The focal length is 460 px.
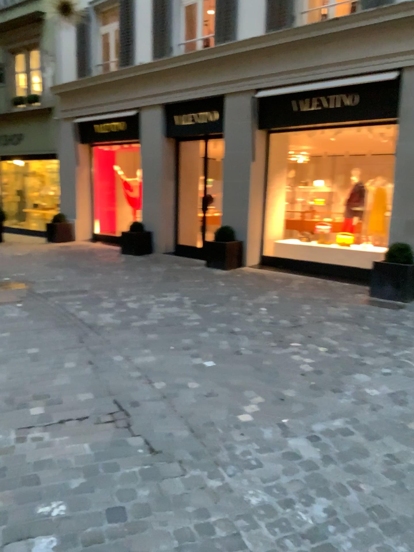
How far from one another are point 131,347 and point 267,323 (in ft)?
5.02

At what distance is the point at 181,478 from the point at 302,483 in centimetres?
57

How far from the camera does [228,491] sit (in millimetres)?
2098

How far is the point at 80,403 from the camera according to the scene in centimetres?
293

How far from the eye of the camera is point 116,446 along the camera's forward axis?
244 cm

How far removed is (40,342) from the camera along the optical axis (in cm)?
406

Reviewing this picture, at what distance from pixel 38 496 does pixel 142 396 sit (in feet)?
3.62

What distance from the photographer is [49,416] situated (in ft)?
9.00

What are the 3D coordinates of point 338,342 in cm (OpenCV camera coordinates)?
(122, 67, 425)

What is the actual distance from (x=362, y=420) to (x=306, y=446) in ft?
1.66

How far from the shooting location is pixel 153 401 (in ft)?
9.88

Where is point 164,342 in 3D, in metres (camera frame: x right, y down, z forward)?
(-0.38, 0.66, 4.19)

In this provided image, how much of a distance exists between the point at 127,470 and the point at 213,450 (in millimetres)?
466

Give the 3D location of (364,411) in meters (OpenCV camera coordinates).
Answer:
(1.00, 0.89, 2.90)

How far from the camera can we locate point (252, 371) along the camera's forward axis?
3.55 m

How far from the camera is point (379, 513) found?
1980mm

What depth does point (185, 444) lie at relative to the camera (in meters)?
2.49
